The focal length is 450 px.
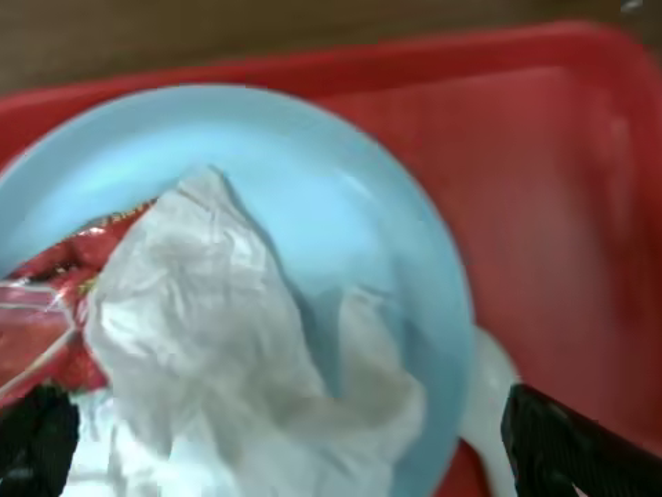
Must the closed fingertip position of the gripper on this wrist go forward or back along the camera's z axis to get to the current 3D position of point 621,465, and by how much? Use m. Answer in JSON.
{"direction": "back", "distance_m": 0.029}

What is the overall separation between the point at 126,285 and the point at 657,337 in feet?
0.77

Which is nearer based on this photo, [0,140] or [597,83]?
[0,140]

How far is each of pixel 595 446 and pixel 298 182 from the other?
0.14 m

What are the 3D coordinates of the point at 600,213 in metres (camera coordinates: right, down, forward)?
(0.126, -0.017, 0.220)

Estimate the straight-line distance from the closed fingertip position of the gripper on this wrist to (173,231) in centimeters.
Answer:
9.9

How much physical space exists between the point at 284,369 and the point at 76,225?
98 mm

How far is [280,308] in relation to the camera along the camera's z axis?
17.8 centimetres

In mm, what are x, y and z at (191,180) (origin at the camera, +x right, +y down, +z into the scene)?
(-56, -27, 174)

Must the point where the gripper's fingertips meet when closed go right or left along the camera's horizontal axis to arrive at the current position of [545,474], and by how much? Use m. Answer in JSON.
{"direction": "right", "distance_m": 0.048}

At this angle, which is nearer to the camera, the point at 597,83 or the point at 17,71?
the point at 17,71

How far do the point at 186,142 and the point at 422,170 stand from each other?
0.10m

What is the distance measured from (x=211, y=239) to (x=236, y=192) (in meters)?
0.02

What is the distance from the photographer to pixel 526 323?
211 mm

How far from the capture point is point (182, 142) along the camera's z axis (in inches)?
6.79

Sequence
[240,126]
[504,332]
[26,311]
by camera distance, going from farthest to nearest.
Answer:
[504,332], [240,126], [26,311]

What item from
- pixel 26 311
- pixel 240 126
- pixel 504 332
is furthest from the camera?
pixel 504 332

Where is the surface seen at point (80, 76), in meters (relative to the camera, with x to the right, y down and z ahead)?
(-0.099, -0.068, 0.168)

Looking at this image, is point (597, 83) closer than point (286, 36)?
No

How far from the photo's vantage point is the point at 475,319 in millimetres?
205

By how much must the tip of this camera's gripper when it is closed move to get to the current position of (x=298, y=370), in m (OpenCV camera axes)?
(-0.004, 0.015, 0.083)

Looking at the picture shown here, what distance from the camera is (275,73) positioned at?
6.81 inches

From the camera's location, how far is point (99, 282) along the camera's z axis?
0.16m

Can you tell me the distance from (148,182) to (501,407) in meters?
0.18

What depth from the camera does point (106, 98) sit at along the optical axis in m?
0.16

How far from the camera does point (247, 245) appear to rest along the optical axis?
0.583 ft

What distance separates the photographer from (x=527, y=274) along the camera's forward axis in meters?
0.21
